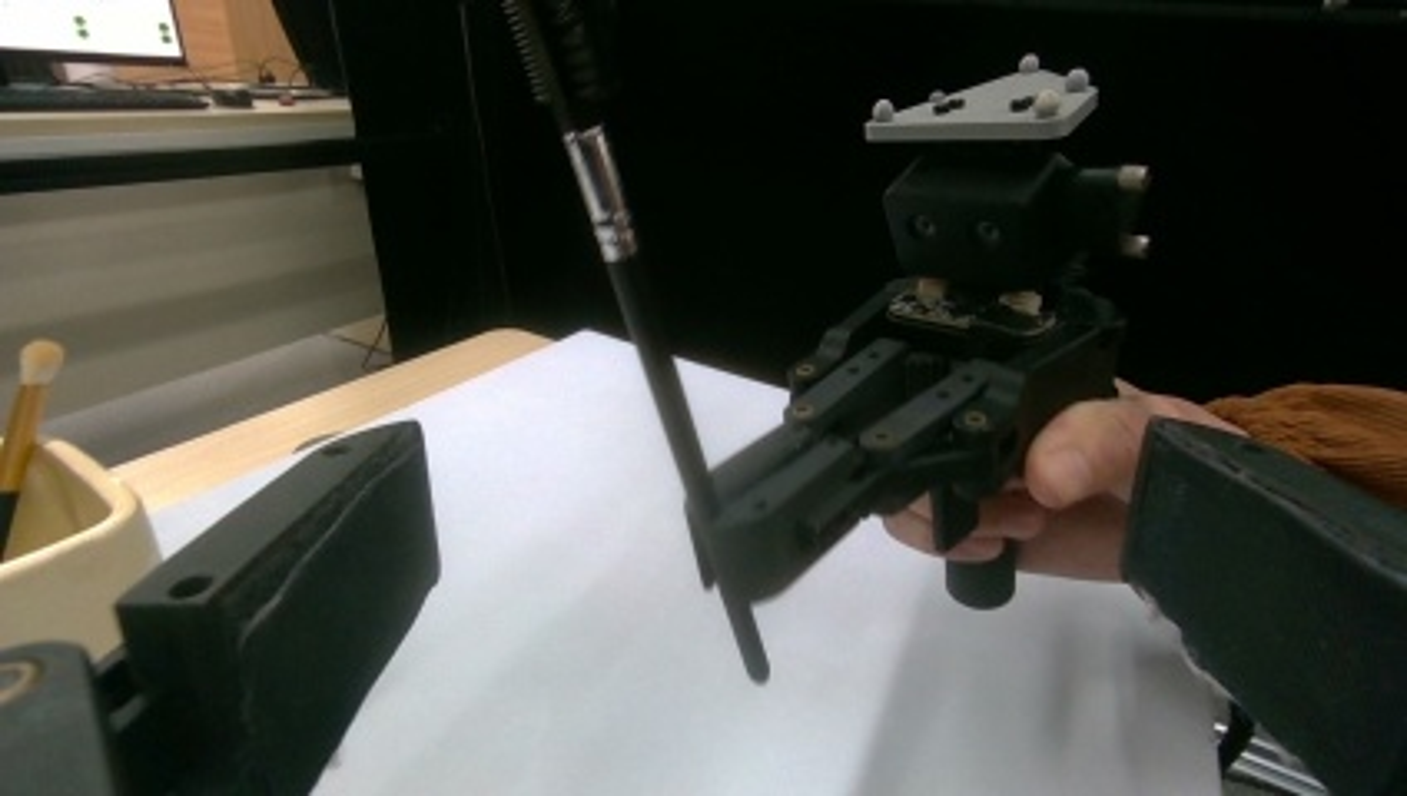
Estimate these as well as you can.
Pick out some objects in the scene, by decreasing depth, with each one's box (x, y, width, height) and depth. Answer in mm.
black keyboard: [0, 86, 209, 27]; 1171 mm
white paper sheet: [319, 332, 902, 464]; 319 mm
beige cup: [0, 441, 159, 219]; 240 mm

